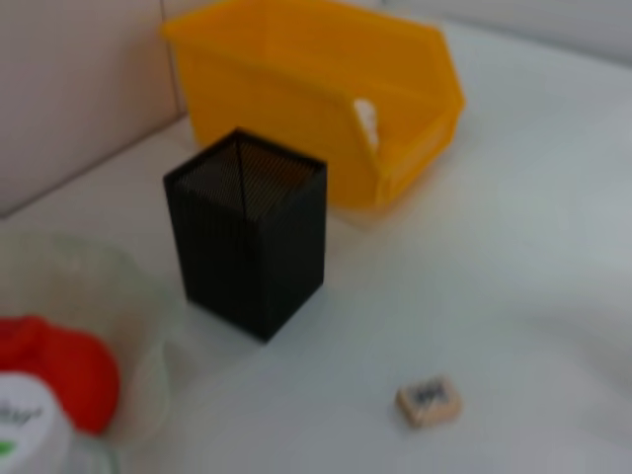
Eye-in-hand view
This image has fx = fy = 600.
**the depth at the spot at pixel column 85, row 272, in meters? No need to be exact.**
0.39m.

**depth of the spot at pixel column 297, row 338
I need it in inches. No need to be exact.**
16in.

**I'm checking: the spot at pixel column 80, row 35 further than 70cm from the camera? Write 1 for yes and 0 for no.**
0

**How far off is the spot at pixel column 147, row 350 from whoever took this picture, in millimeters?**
356mm.

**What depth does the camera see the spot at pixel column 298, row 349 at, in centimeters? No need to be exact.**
40cm.

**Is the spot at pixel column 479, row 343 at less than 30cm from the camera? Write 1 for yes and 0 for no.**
0

